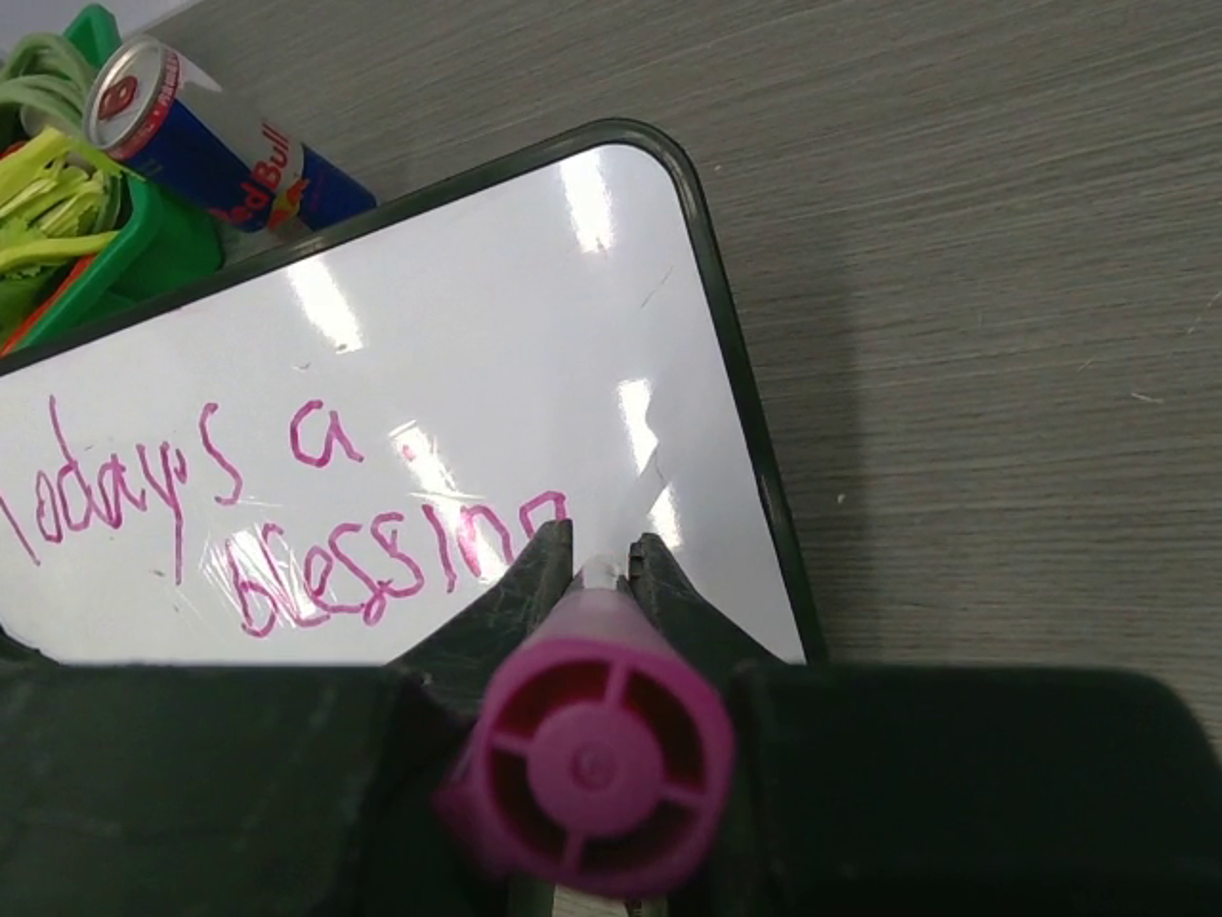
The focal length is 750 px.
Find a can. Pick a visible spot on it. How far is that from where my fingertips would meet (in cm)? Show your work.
Where the fingertips would meet: pixel (599, 548), depth ≈ 14.9 cm
Can: pixel (159, 115), depth ≈ 28.9 cm
Forward = object depth - fingertip depth = 28.9 - 14.9 = 14.0 cm
Right of the fingertips ≈ -17.5 cm
Down from the fingertips ≈ -15.2 cm
Straight-line distance = √(forward² + right² + down²) = √(14.0² + (-17.5)² + (-15.2)²) = 27.1 cm
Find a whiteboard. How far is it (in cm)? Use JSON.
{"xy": [291, 467], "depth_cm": 22.4}
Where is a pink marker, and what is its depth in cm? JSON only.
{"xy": [587, 784], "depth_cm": 5.1}
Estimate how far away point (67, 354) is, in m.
0.231
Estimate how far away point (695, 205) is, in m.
0.174
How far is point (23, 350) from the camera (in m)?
0.236
